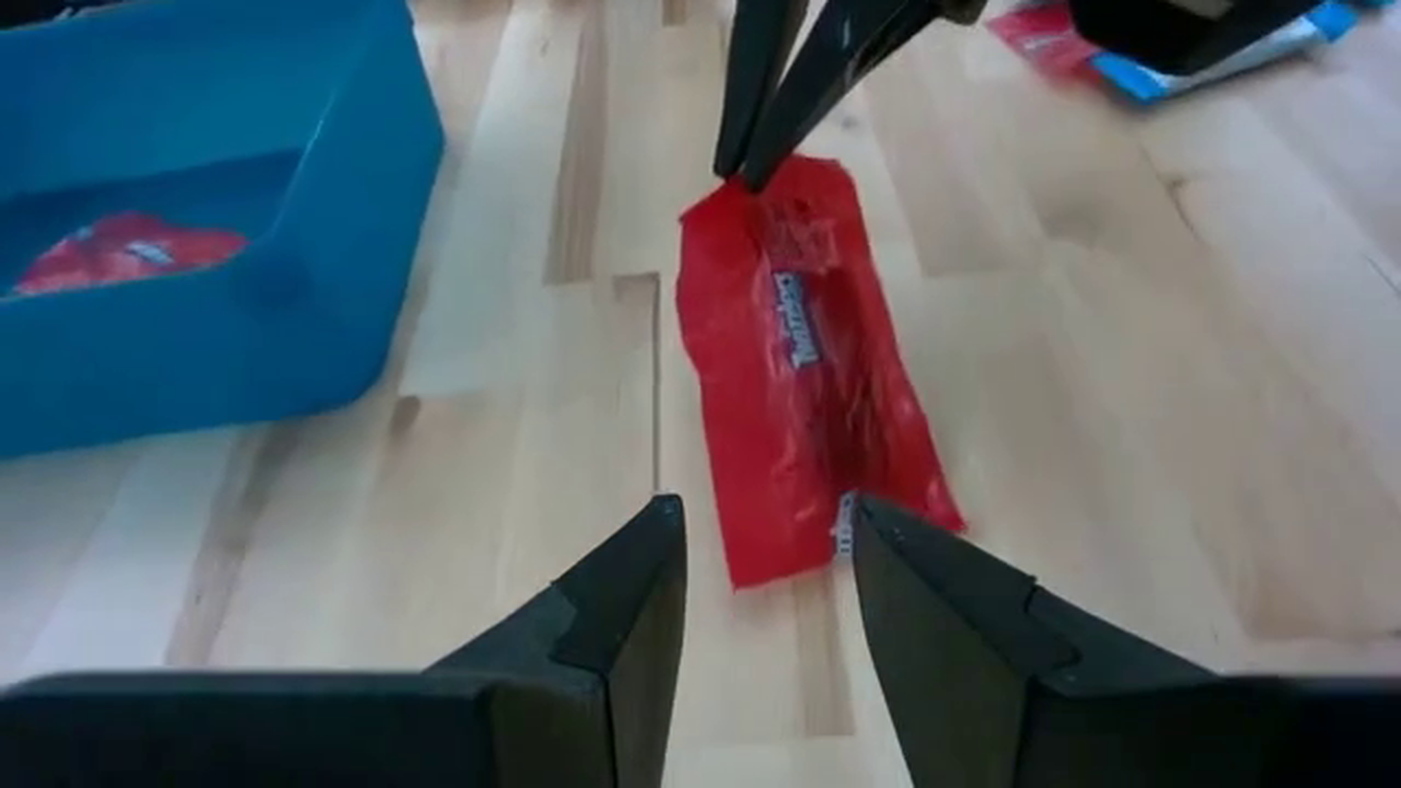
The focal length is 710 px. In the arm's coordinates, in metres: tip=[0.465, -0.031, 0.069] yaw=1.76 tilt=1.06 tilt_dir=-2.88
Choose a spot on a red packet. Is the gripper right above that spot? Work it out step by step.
Red packet: pixel (815, 416)
Going straight down, the gripper lands at: (792, 680)
Offset right in the picture ≈ 0.011 m
Offset up in the picture ≈ 0.051 m
Picture right, in the arm's axes = (cos(yaw), sin(yaw)) = (cos(1.76), sin(1.76)) = (-0.188, 0.982)
Picture up, in the arm's axes = (-sin(yaw), cos(yaw)) = (-0.982, -0.188)
Move = offset right × picture right + offset up × picture up = 0.011 × (-0.188, 0.982) + 0.051 × (-0.982, -0.188) = (-0.052, 0.001) m
Goal = tip + move = (0.465, -0.031) + (-0.052, 0.001) = (0.413, -0.030) m
Length of the move = √((-0.052)² + 0.001²) = 0.052 m
Lined up (within 0.02 m)? 0.052 ≥ 0.02, so no
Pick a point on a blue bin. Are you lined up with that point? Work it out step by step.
Blue bin: pixel (211, 112)
Going straight down, the gripper lands at: (792, 680)
Offset right in the picture ≈ -0.244 m
Offset up in the picture ≈ 0.252 m
Picture right, in the arm's axes = (cos(yaw), sin(yaw)) = (cos(1.76), sin(1.76)) = (-0.188, 0.982)
Picture up, in the arm's axes = (-sin(yaw), cos(yaw)) = (-0.982, -0.188)
Move = offset right × picture right + offset up × picture up = -0.244 × (-0.188, 0.982) + 0.252 × (-0.982, -0.188) = (-0.202, -0.287) m
Goal = tip + move = (0.465, -0.031) + (-0.202, -0.287) = (0.263, -0.318) m
Length of the move = √((-0.202)² + (-0.287)²) = 0.351 m
Lined up (within 0.02 m)? 0.351 ≥ 0.02, so no
